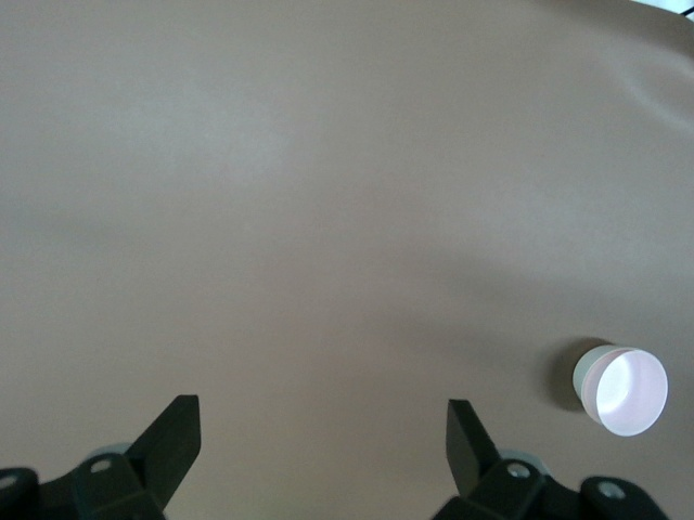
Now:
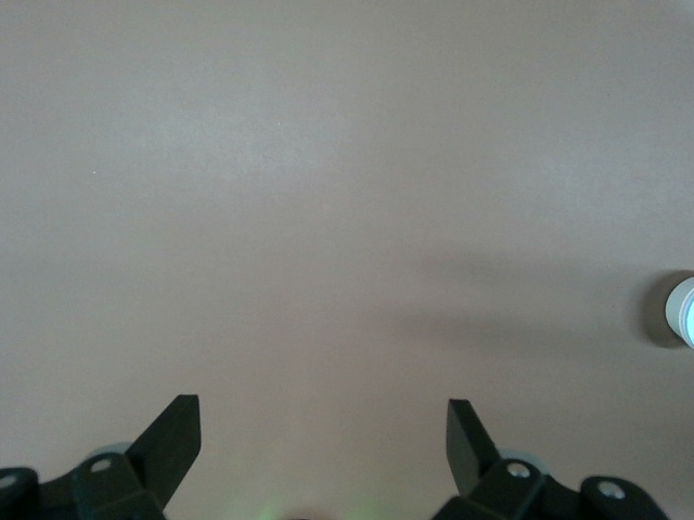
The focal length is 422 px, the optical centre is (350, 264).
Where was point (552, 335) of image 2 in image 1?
[462, 384]
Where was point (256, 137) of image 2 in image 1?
[183, 142]
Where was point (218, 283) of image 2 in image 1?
[125, 289]
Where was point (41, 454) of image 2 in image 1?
out of view
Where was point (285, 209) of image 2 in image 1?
[206, 222]
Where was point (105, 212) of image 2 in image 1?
[8, 197]
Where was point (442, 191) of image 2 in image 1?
[370, 226]
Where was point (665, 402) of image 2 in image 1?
[561, 461]
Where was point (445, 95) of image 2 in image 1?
[384, 130]
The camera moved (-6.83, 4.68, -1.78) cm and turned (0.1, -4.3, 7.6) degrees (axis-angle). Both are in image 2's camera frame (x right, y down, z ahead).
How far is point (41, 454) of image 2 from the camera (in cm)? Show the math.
In image 1: out of view, so can't triangulate
Depth by eye ≈ 69.5 cm
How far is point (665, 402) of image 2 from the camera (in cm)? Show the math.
In image 1: (561, 461)
Lens distortion: small
Without the rotation = (561, 461) rotated by (-0.1, 4.3, -7.6) degrees = (628, 438)
Shift in x = 628 - 665 = -37 px
Pixels from centre = 628 - 350 = 278 px
Depth = (focal length × move right - pixels from centre × move ahead) / shift = (422 × (-6.83) - 278 × (-1.78)) / (-37) = (-2882.26 - (-494.84)) / (-37) = -2387.42 / (-37) = 64.5 cm
